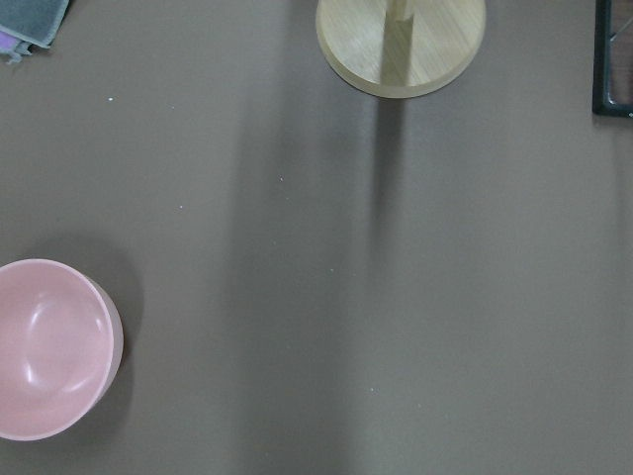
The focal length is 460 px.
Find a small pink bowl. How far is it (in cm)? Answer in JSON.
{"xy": [60, 322], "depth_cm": 40.0}
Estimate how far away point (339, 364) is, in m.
0.381
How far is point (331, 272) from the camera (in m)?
0.391
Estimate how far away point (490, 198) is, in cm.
38.8
